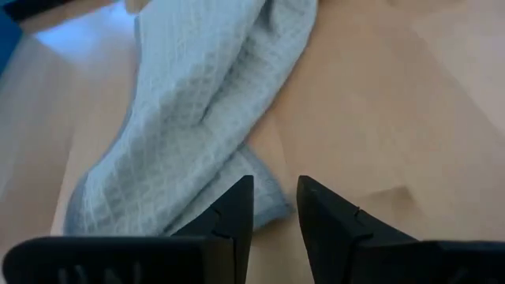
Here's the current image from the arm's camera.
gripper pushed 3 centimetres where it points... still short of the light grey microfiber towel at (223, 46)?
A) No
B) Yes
B)
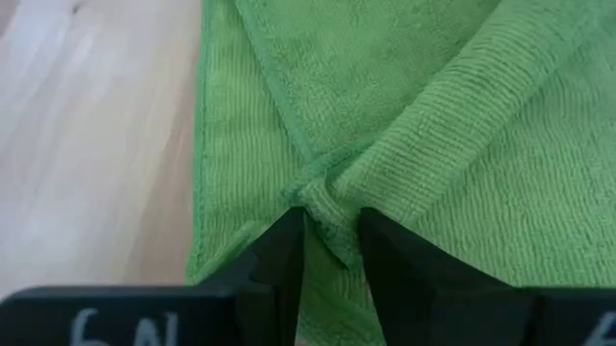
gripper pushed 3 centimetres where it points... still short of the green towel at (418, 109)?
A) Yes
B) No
B)
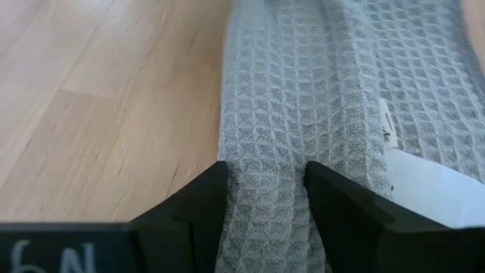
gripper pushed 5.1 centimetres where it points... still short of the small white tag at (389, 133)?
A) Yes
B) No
B)
